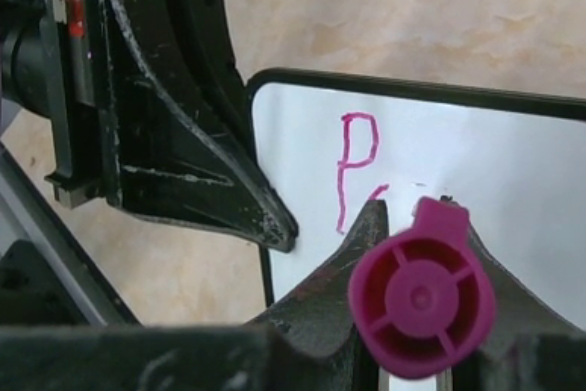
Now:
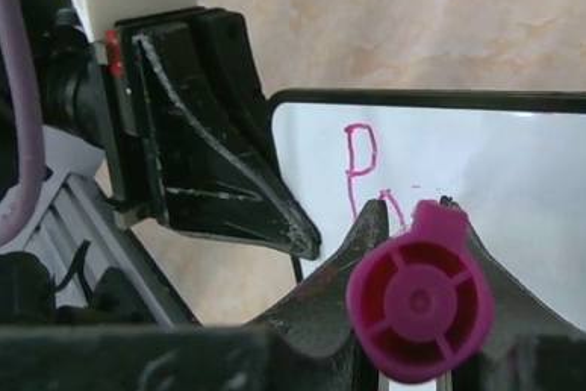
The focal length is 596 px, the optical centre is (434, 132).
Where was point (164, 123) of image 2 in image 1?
[125, 93]
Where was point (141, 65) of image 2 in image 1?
[106, 27]
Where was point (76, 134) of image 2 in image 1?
[12, 98]
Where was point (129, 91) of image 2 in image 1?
[90, 55]
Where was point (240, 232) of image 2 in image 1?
[203, 218]
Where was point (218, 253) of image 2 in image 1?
[151, 233]
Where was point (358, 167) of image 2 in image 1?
[352, 159]
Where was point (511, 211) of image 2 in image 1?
[527, 218]
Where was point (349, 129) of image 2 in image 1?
[347, 118]
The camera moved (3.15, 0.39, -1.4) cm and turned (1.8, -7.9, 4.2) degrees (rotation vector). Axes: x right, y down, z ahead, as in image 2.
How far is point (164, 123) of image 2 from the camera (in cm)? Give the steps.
Same point in image 1: (125, 93)
Lens distortion: small
Without the rotation = (125, 93) rotated by (-1.8, 7.9, -4.2) degrees = (222, 132)
Disparity in x = 222 - 164 = 58 px
Pixels from centre = 222 - 434 = -212 px
Depth = (focal length * move right - pixels from centre * move ahead) / disparity = (596 * 3.15 - (-212) * (-1.4)) / 58 = (1877.4 - 296.8) / 58 = 1580.6 / 58 = 27.3 cm
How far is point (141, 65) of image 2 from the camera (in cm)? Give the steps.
Same point in image 1: (106, 27)
Lens distortion: small
Without the rotation = (106, 27) rotated by (-1.8, 7.9, -4.2) degrees = (202, 72)
Disparity in x = 202 - 141 = 61 px
Pixels from centre = 202 - 434 = -232 px
Depth = (focal length * move right - pixels from centre * move ahead) / disparity = (596 * 3.15 - (-232) * (-1.4)) / 61 = (1877.4 - 324.8) / 61 = 1552.6 / 61 = 25.5 cm
